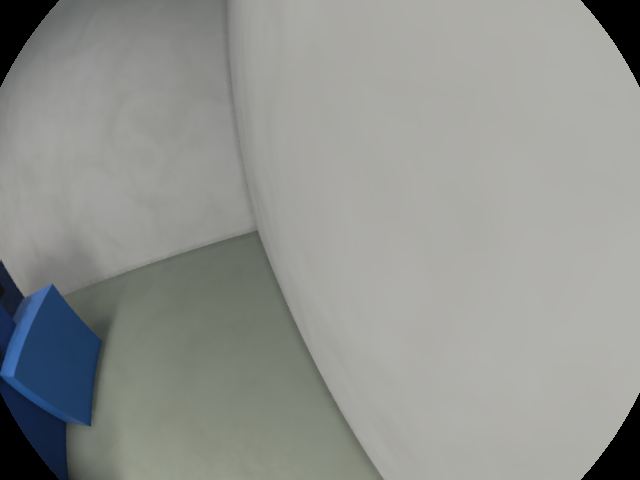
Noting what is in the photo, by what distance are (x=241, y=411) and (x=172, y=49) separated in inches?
85.33

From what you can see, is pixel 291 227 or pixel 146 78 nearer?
pixel 291 227

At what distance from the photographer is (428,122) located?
0.083 meters

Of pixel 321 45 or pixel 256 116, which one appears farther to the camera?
pixel 256 116

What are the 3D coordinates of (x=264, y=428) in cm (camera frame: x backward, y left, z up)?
(-59.9, 22.2, -75.4)

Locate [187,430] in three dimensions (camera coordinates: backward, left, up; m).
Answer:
(-0.530, 0.575, -0.827)

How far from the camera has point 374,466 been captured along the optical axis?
0.445m

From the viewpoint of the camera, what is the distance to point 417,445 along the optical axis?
16.0 centimetres

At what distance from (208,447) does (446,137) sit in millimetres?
1110

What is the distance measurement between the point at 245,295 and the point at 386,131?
1282 millimetres

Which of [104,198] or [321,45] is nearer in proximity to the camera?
[321,45]

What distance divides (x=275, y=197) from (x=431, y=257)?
18.35 inches

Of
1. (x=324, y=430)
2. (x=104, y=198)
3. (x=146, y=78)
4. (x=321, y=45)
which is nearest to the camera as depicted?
(x=321, y=45)

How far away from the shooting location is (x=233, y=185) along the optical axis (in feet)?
5.116

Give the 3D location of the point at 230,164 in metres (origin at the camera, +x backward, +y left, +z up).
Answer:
(-1.465, 0.684, 0.577)

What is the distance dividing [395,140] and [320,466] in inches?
37.70

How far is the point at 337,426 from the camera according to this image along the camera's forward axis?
607 mm

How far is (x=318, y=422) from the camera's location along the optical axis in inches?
24.66

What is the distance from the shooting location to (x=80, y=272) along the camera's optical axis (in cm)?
113.4

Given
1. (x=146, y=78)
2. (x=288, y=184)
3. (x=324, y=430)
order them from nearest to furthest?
1. (x=288, y=184)
2. (x=324, y=430)
3. (x=146, y=78)

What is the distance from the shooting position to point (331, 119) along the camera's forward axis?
0.166m

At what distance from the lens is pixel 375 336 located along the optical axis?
208 mm

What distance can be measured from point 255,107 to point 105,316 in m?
1.843
